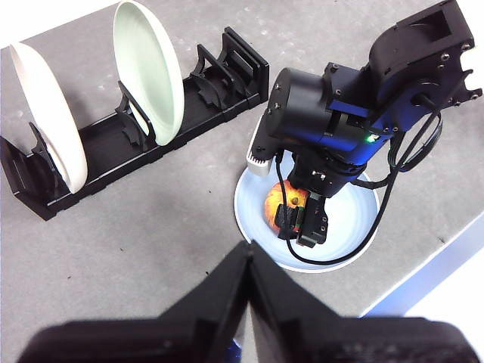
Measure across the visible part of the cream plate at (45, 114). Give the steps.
Physical size ≈ 17.9 cm
Opposite edges: (18, 43), (82, 187)
Size in the image = √((82 - 18)² + (187 - 43)²) = 158 px
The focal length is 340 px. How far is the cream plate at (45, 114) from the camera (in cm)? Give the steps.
Depth = focal length · physical size / size in the image = 340 · 17.9 / 158 = 38.5 cm
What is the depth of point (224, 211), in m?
0.498
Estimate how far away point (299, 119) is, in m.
0.300
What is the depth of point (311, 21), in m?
0.705
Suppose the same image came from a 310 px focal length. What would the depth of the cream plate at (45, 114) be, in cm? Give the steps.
Depth = focal length · physical size / size in the image = 310 · 17.9 / 158 = 35.1 cm
